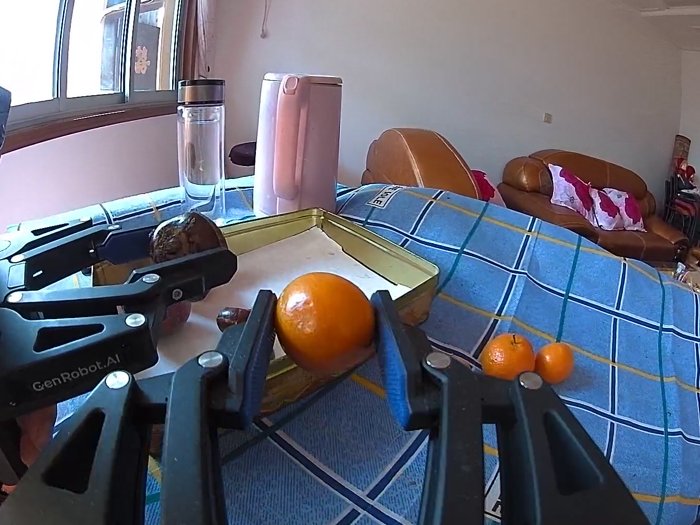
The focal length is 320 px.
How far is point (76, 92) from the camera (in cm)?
108.9
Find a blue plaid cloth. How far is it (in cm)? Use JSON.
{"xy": [330, 462], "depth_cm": 14.9}
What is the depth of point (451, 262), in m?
0.371
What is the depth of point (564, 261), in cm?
31.6
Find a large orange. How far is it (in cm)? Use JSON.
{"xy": [324, 319], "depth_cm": 9.4}
